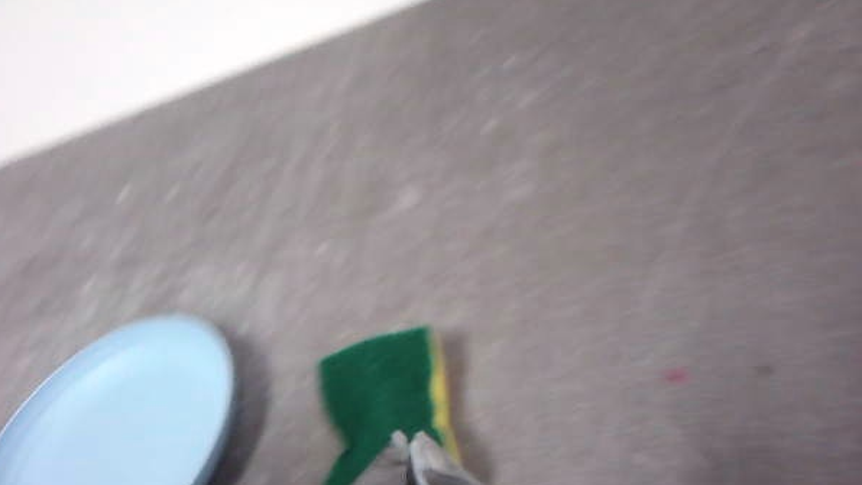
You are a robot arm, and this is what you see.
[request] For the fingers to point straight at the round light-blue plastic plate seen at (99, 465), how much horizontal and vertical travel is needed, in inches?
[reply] left 7.9 inches / down 6.4 inches
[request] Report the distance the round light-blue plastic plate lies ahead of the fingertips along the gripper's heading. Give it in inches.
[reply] 9.7 inches
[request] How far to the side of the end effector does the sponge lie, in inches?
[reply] left 0.5 inches
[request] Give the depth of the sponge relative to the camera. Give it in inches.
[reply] 13.3 inches
